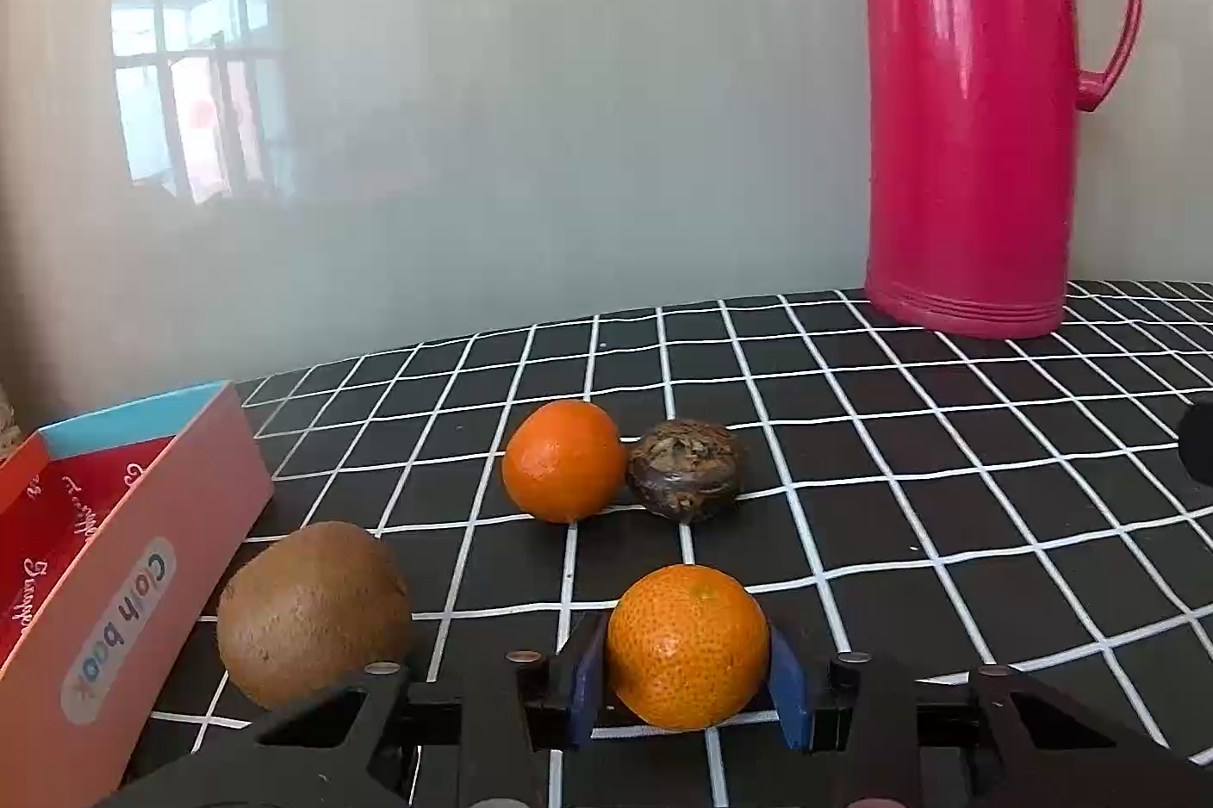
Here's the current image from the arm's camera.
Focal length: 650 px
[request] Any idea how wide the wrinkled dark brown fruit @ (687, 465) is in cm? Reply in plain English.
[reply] About 4 cm, judging by the image.
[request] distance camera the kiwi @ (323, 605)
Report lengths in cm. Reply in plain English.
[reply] I'd estimate 14 cm.
